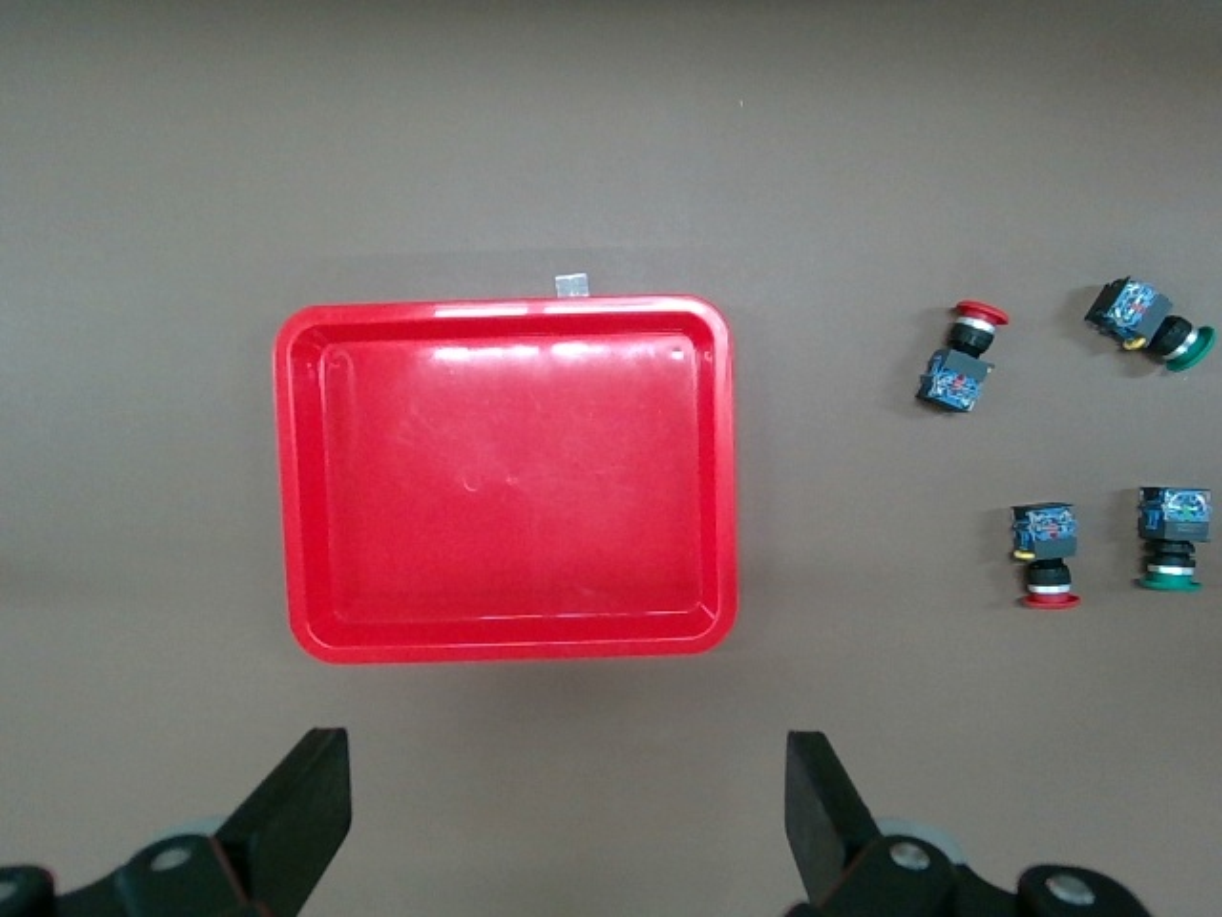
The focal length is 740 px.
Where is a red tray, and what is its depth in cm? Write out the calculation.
Pixel: (506, 478)
Edge pixels: (281, 486), (733, 472)
Apparent span = √((733 − 281)² + (486 − 472)²) = 452 px
Real span ≈ 33.3 cm
Distance = focal length × real span / apparent span = 740 × 33.3 / 452 = 54.5 cm
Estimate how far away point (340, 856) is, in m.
0.594
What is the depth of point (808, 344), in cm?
56.6
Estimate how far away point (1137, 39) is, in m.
0.549
